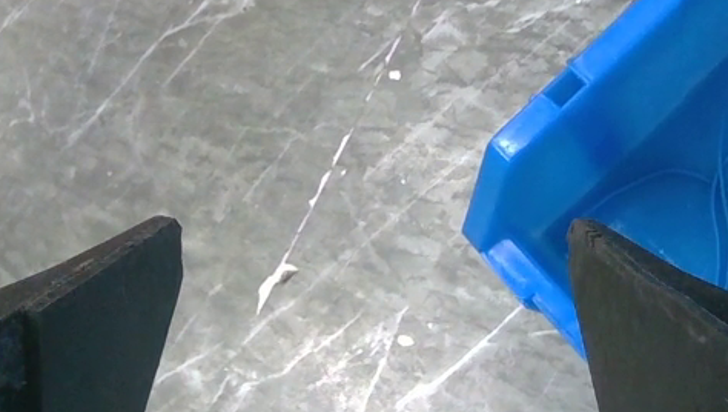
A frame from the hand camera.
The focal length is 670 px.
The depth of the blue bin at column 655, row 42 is 21.5 centimeters.
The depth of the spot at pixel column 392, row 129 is 36.4 centimeters.
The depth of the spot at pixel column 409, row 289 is 34.8 centimeters.
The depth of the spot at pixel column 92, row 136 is 46.2 centimeters.
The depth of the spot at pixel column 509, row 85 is 33.9 centimeters.
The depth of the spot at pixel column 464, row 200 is 34.1 centimeters.
